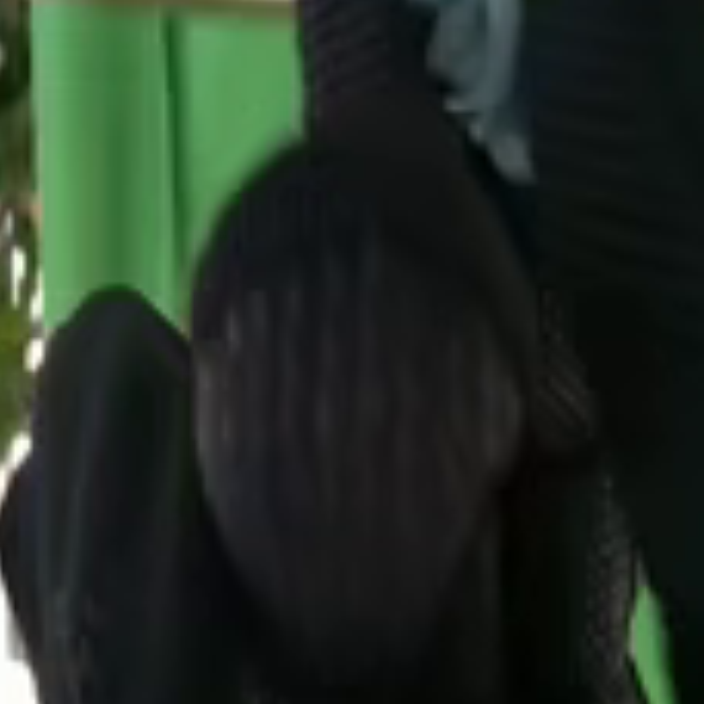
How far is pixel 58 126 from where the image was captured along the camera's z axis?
1.184 metres

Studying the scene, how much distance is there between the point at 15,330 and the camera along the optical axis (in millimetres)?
2778

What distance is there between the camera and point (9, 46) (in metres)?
2.568

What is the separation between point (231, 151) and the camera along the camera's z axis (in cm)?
120.0
